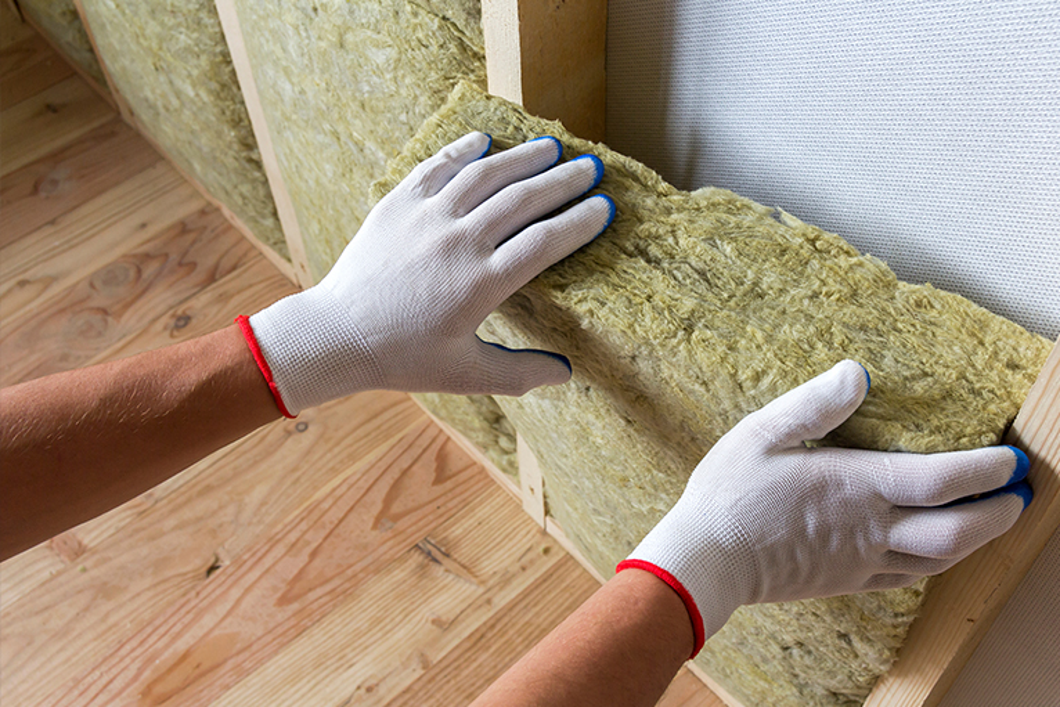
Operator: does the glove red cuff @ (262, 361) exceed 20cm in distance from the camera
(yes/no)
Robot: yes
Operator: I need the actual distance from the white knitted glove @ (821, 511) to the glove thumb @ (515, 370), not the on-screen one. (in centimetres)
Robot: 18.9cm
Operator: Out of the glove thumb @ (515, 370) and the white knitted glove @ (821, 511), which is closer in?
Robot: the white knitted glove
Operator: Please estimate how far the glove red cuff @ (262, 361) lies from the spot at pixel (501, 93). (in centimetres)
Robot: 22.9cm
Operator: Please identify which of the spot at pixel (878, 118) and the spot at pixel (501, 93) is nearest the camera.
Robot: the spot at pixel (878, 118)
Operator: Is it more than 23cm from the camera to the spot at pixel (914, 422)? (yes/no)
Robot: yes
Operator: Tell me how far into the scene the spot at pixel (555, 288) sits, measured from the camera. (in centimetres)
Robot: 59.4cm
